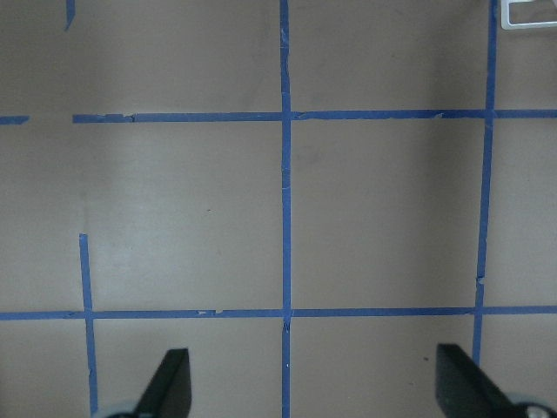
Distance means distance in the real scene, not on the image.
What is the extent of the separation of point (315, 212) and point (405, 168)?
0.119 meters

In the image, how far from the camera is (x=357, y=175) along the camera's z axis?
1.584 feet

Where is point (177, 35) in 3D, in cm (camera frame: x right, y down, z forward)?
(-11.7, -19.8, 46.1)

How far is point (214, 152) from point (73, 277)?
23.4cm

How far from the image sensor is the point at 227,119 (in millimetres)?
474

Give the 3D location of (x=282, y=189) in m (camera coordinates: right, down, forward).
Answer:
(0.003, -0.024, 0.485)

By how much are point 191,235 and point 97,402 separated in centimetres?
25.5

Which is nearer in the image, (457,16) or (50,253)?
(457,16)

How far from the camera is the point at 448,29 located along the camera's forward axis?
1.508 feet

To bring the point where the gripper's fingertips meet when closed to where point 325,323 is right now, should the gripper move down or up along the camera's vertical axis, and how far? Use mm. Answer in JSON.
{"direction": "down", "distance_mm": 86}

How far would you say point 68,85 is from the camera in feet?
1.538

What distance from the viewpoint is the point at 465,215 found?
489 mm

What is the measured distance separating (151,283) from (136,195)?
4.34 inches

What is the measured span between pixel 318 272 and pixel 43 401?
0.393m

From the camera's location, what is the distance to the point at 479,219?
49.0cm

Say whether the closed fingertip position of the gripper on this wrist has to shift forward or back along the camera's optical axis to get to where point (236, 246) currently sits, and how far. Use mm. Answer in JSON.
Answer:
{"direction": "forward", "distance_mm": 334}

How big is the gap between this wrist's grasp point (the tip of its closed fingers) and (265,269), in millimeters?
340

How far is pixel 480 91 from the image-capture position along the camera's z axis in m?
0.469

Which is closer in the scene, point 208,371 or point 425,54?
point 425,54

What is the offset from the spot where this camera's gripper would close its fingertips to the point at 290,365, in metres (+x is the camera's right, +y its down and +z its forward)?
(0.001, 0.141, 0.355)

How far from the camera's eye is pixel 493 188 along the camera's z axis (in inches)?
19.08

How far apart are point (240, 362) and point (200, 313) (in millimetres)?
81

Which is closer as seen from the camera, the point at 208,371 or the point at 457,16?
the point at 457,16

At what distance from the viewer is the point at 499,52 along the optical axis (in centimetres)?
46.3

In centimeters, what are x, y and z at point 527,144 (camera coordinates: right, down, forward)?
(29.3, -7.6, 47.7)
